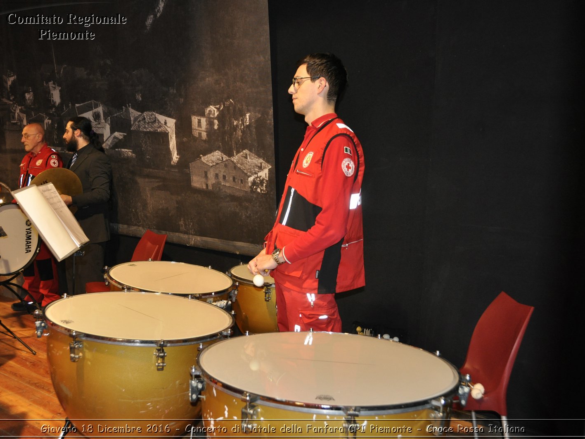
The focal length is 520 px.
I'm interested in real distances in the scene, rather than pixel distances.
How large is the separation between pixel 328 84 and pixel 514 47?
1042 mm

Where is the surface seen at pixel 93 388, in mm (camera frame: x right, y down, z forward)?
(-741, 629, 1922)

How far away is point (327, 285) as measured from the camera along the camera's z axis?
80.5 inches

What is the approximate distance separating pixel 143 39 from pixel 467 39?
2.44 meters

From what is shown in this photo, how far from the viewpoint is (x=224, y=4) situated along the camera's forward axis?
335cm

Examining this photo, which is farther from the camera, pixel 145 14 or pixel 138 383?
pixel 145 14

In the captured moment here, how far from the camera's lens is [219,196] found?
3.72 meters

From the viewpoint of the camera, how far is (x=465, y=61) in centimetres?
264

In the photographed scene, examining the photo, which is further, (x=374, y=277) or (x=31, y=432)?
(x=374, y=277)

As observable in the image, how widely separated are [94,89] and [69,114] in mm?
434

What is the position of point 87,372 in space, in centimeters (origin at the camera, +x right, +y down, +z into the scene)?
(-76, 57, 192)

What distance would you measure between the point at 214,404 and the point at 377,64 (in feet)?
6.93

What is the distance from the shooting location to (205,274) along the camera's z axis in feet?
9.89

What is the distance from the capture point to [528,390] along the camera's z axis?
2636 mm

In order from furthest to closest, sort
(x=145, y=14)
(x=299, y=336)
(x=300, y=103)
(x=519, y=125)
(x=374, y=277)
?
(x=145, y=14)
(x=374, y=277)
(x=519, y=125)
(x=300, y=103)
(x=299, y=336)

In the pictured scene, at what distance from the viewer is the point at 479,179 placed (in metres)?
2.68

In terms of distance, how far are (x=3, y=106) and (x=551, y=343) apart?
5.06 meters

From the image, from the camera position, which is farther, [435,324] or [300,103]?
[435,324]

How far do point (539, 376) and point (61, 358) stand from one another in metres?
2.21

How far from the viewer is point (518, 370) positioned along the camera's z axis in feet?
8.70

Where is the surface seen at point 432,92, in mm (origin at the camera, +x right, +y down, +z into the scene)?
(741, -669, 2757)

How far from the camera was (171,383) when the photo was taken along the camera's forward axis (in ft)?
6.39

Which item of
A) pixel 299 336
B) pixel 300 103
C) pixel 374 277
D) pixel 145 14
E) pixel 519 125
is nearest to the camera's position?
pixel 299 336
